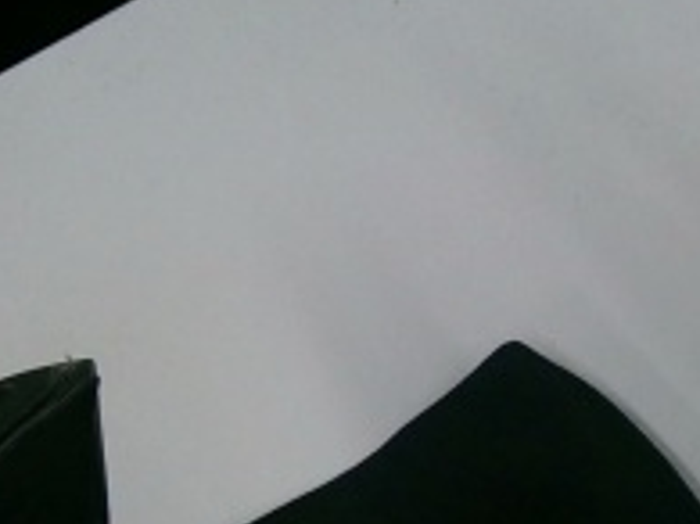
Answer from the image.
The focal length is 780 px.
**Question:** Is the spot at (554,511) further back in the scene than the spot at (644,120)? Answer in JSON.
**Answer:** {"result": false}

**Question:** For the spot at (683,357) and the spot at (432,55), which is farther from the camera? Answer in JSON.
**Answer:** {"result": "spot at (432,55)"}

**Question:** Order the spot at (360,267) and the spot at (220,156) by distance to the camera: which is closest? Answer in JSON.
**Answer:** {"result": "spot at (360,267)"}

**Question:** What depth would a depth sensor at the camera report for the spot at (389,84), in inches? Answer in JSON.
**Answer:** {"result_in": 10}

